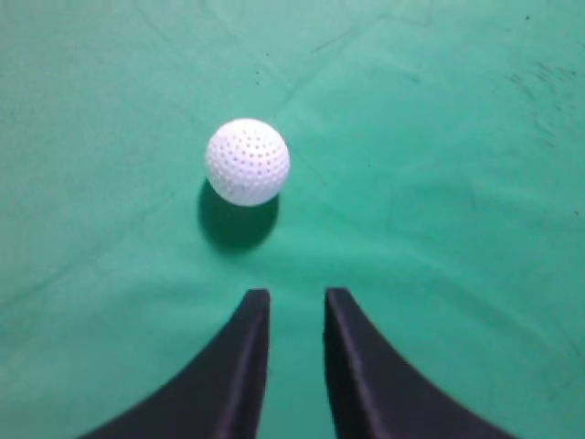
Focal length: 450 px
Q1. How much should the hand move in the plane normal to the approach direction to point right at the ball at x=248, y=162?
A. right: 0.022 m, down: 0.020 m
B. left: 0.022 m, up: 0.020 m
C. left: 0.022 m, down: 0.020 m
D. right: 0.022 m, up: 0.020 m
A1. B

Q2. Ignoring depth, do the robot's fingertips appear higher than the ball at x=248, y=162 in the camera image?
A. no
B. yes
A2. A

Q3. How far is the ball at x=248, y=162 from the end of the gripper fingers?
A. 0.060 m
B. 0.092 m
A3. B

